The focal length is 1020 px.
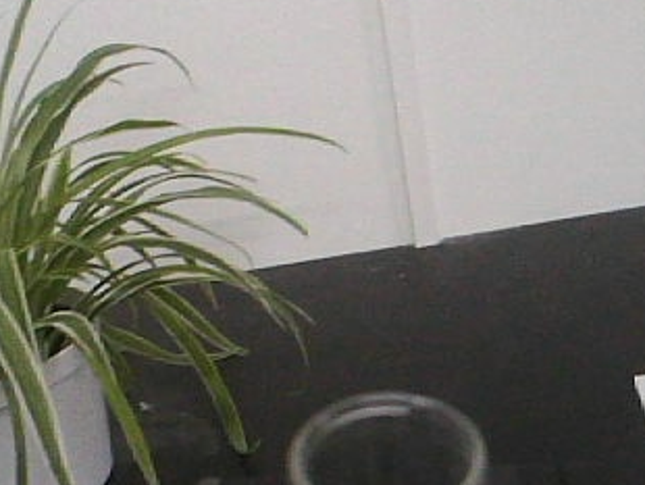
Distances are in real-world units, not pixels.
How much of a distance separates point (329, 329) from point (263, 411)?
0.478ft

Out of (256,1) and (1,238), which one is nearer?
(1,238)

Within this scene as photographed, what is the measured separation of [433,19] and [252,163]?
0.238 metres

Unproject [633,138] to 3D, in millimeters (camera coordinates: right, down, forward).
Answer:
(336, -112, 1097)

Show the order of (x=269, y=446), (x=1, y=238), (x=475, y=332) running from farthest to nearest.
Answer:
(x=475, y=332) > (x=269, y=446) > (x=1, y=238)

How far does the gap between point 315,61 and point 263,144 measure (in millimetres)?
101

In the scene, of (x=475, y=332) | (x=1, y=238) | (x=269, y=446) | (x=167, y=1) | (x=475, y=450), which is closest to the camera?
(x=475, y=450)

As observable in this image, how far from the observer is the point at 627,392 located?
2.518 feet

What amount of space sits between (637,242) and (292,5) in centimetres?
42.2

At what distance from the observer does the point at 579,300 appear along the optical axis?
93.0 centimetres

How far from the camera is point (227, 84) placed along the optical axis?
105.9 centimetres

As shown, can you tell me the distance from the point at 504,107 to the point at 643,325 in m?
0.315

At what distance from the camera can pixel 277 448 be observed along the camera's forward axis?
2.556 ft

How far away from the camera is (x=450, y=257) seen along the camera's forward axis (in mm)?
1076

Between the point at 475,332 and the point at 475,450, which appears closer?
the point at 475,450

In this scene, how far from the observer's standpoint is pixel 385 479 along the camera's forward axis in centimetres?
9.4

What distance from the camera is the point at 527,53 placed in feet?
3.474

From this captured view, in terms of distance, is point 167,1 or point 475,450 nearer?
point 475,450

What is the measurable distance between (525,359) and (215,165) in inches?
15.99

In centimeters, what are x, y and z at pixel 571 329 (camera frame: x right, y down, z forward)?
(21.7, 7.6, 88.0)

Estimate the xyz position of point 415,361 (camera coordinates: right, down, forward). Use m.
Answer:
(0.080, 0.102, 0.874)

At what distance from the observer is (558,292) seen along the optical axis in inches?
37.47

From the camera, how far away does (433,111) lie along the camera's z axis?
3.535 feet
